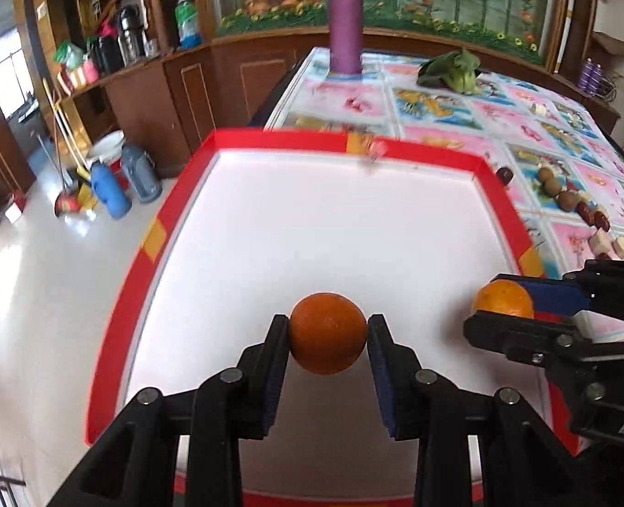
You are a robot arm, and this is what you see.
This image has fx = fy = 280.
[request] the camera and the spot at (349, 82) less than 95 cm apart?
A. No
B. Yes
[reply] B. Yes
[request] the camera and the spot at (266, 440) less than 7 cm apart?
A. No
B. Yes
[reply] A. No
[request] the camera and the spot at (327, 372) less than 20 cm apart?
A. No
B. Yes
[reply] B. Yes
[request] the camera and the spot at (539, 204) less than 10 cm apart?
A. No
B. Yes
[reply] A. No
[request] the camera and the spot at (120, 151) less than 200 cm apart?
A. Yes
B. No
[reply] A. Yes
[request] the camera and the spot at (105, 161) less than 58 cm apart?
A. No
B. Yes
[reply] A. No
[request] Estimate the true distance between the spot at (327, 372) and the spot at (403, 352).
A. 3.3 cm
B. 2.1 cm
[reply] A. 3.3 cm
